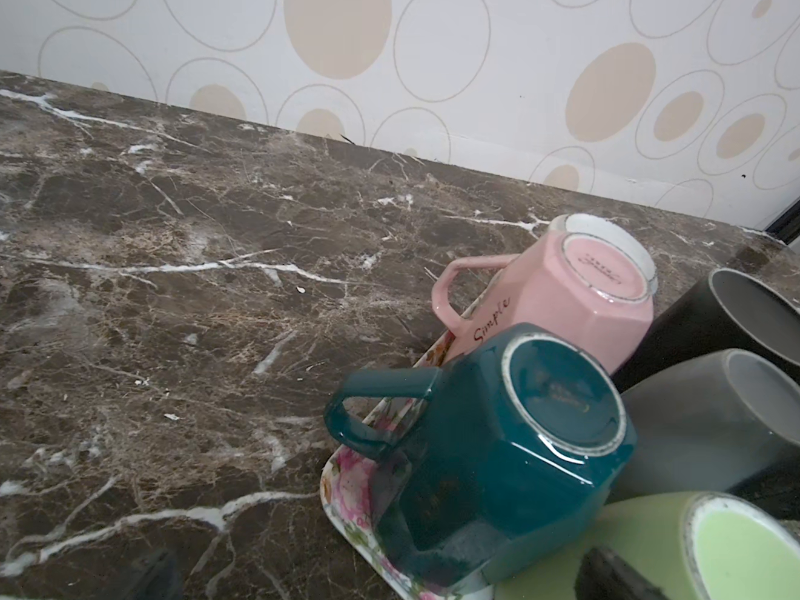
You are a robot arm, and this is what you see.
With the picture turned half a revolution, where would the gripper lie relative to the teal mug located at [492, 480], left or right?
Right.
Which gripper side, right or left, should face away from the teal mug located at [492, 480] for a sideways push, as the camera sees it?
Left.
If a plate must go to the left of both the pink mug located at [573, 286] and the green handle in the image, which one must it go beside, the green handle or the pink mug located at [573, 286]?
The green handle.
Pulling a string tight with the green handle as the anchor and the pink mug located at [573, 286] as the far end, which way does it stretch in the image, left or right?
Right.
In a coordinate system for this image where y increases upward, would the green handle get a lower y value than the pink mug located at [573, 286]?
Yes.
